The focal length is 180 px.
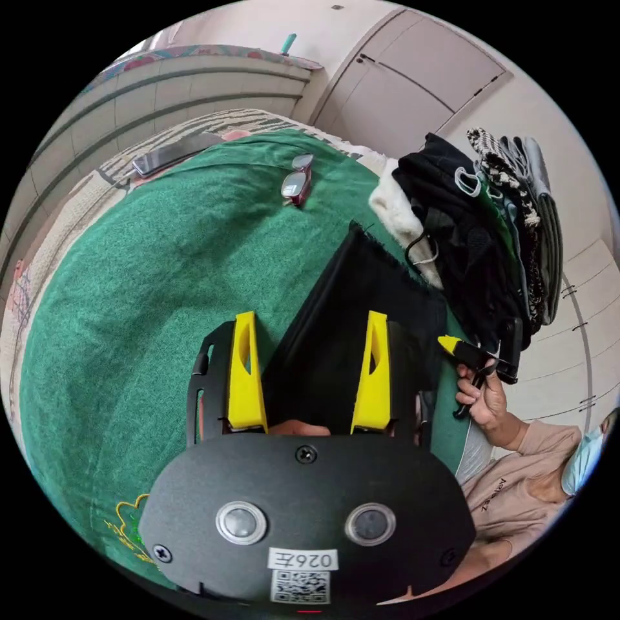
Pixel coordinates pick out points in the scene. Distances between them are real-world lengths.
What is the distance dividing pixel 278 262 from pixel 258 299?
54mm

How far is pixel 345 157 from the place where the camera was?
1.203ft

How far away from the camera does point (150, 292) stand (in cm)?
13.7

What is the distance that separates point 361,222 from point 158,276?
1.011 ft

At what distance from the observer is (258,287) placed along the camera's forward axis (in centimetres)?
18.6

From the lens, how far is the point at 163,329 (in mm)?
136

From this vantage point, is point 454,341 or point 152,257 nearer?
point 152,257

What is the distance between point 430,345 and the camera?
258mm

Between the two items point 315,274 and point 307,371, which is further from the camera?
point 315,274

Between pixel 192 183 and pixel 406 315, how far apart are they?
366mm

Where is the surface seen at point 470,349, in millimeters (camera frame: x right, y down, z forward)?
(247, 53, 215)

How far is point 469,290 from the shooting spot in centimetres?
27.1

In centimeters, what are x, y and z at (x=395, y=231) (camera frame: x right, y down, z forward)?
(15.9, -15.8, 30.1)

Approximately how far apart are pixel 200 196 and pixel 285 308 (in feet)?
0.608

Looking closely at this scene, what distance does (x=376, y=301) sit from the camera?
0.235 metres

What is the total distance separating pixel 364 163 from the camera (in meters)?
0.374

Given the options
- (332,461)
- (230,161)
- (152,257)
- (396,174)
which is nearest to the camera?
(332,461)

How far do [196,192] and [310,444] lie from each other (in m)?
0.280

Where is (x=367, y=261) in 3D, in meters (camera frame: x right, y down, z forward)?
(0.081, -0.078, 0.251)

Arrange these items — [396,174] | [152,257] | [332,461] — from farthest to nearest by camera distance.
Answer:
[396,174] > [152,257] > [332,461]

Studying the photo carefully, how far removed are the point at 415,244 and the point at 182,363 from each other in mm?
399

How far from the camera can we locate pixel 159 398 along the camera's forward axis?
11.7cm
